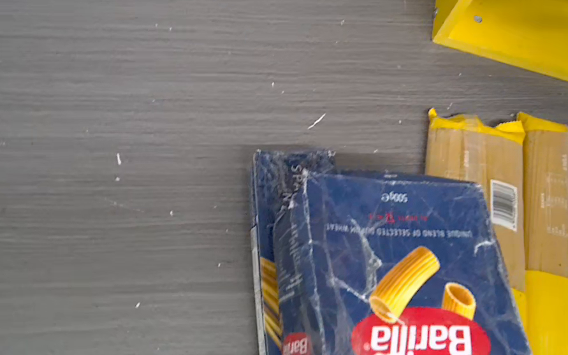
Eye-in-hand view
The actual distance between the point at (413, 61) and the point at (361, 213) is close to 0.233 meters.
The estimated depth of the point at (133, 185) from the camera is 0.363 meters.
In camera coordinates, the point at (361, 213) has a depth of 0.294 meters.
